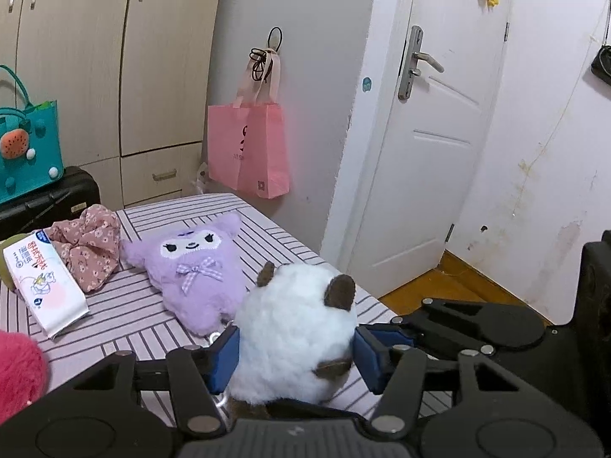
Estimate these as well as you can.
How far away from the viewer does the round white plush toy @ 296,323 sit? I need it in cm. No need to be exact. 14 centimeters
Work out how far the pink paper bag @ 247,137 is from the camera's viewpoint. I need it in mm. 817 millimeters
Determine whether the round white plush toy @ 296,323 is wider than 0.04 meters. yes
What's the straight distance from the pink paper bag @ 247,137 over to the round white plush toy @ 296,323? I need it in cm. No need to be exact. 78 centimeters
